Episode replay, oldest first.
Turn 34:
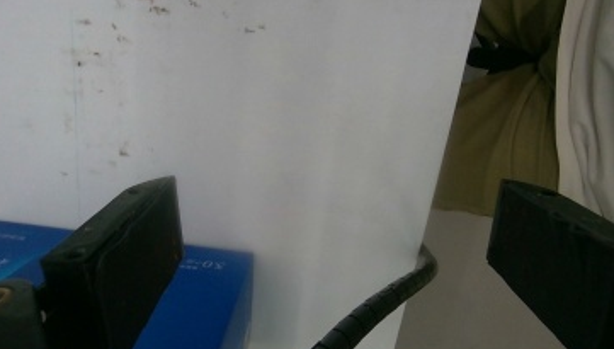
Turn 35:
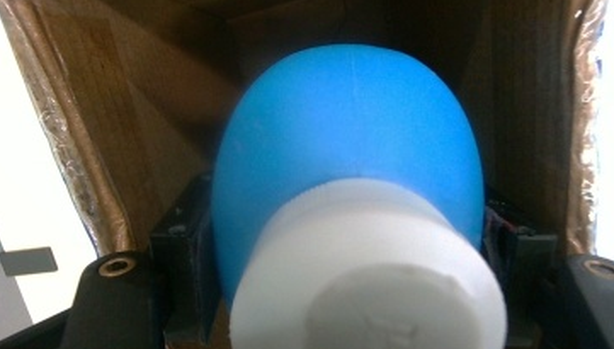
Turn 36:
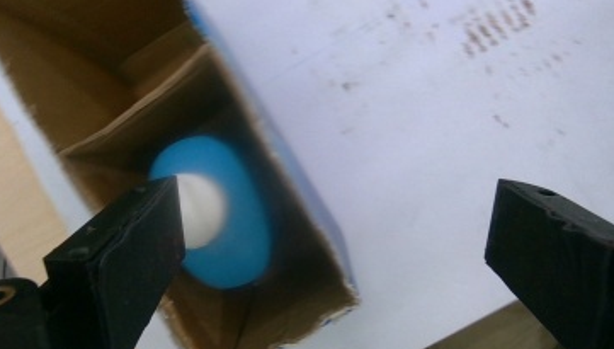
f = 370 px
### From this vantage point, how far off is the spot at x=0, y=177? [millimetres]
371 millimetres

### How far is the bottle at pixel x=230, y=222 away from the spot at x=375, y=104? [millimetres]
218 millimetres

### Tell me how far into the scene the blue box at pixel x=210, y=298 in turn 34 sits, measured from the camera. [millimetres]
260 millimetres

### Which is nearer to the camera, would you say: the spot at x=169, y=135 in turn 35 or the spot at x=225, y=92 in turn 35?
the spot at x=169, y=135 in turn 35

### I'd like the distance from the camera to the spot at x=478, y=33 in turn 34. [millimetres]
428 millimetres

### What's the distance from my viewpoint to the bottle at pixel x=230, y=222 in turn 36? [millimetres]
175 millimetres

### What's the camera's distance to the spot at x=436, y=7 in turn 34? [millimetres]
267 millimetres

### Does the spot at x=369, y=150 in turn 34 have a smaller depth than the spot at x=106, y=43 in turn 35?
no

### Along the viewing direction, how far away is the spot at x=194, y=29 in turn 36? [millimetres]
341 millimetres

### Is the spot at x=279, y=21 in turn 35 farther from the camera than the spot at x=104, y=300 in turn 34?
yes

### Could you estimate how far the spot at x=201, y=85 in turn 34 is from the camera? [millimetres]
287 millimetres

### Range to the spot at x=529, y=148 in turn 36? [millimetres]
349 millimetres

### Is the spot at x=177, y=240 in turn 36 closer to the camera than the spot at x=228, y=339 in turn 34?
yes

